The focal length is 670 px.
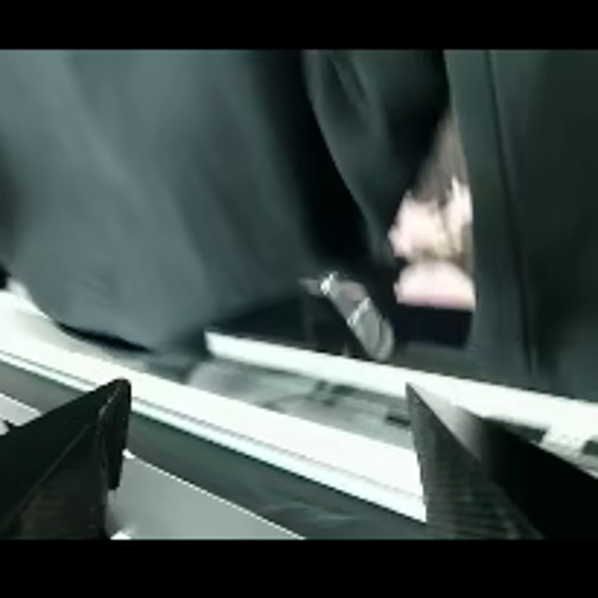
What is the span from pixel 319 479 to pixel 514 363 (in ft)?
0.50

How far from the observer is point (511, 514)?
0.371 feet

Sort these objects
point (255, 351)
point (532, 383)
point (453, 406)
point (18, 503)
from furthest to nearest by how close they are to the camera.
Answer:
point (255, 351) → point (532, 383) → point (453, 406) → point (18, 503)

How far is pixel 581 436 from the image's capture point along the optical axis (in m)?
0.23

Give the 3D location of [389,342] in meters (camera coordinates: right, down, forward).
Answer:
(0.036, 0.018, 0.271)

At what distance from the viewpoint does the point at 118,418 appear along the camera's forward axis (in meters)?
0.15

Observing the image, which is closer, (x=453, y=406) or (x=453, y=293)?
(x=453, y=406)

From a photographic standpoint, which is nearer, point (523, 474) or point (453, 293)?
point (523, 474)

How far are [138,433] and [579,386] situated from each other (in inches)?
12.38

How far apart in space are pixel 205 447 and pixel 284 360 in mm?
125

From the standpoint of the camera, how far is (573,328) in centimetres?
21.4

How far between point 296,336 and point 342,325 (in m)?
0.03

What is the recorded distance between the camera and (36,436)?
0.416ft

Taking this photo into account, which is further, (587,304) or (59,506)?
(587,304)

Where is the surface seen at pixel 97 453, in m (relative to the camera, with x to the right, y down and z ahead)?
(-0.044, 0.034, 0.141)

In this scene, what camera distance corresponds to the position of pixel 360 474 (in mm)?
325

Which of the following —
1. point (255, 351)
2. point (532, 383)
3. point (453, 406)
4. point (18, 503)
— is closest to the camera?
point (18, 503)

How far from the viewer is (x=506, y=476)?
0.12 meters

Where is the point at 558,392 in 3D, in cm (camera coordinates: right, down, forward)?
(8.7, 3.1, 23.0)

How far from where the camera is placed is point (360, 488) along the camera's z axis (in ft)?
1.09

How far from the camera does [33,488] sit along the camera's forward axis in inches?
4.40

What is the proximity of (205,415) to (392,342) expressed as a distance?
0.555ft
